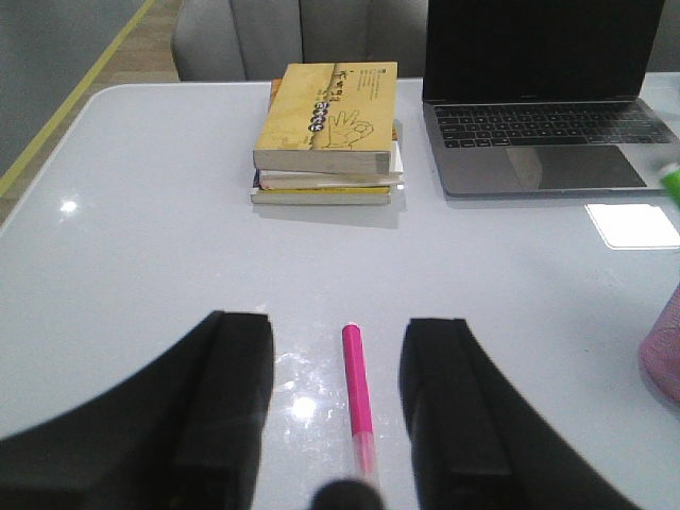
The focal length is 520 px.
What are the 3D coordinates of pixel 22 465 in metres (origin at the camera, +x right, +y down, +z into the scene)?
(-0.037, 0.027, 0.060)

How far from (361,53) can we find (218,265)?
0.674 metres

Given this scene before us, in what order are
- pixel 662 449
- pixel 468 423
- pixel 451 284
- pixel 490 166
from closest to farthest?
pixel 468 423, pixel 662 449, pixel 451 284, pixel 490 166

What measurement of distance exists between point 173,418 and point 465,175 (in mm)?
553

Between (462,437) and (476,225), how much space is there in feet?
1.598

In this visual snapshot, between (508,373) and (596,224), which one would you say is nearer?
(508,373)

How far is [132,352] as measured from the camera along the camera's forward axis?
436 mm

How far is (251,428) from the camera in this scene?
0.082m

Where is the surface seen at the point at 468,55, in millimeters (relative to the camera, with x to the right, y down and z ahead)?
(168, -233, 695)

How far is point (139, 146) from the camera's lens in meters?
0.671

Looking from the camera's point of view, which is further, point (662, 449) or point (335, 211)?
point (335, 211)

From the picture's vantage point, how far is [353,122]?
577 mm

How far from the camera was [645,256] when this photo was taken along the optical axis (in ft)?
1.673

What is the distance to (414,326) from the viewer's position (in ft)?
0.359

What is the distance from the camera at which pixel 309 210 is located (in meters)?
0.571

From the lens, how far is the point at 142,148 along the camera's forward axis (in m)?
0.666

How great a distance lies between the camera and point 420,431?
9.0 centimetres

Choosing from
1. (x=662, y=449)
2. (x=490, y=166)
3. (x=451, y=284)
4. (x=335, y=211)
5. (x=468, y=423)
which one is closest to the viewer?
(x=468, y=423)

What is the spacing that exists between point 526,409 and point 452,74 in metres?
0.679

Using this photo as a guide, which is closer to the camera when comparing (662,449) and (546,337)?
(662,449)

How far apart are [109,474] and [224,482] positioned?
0.018 meters

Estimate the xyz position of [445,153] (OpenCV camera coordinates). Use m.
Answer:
(0.127, -0.094, 0.632)

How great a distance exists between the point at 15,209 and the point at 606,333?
1.989 feet
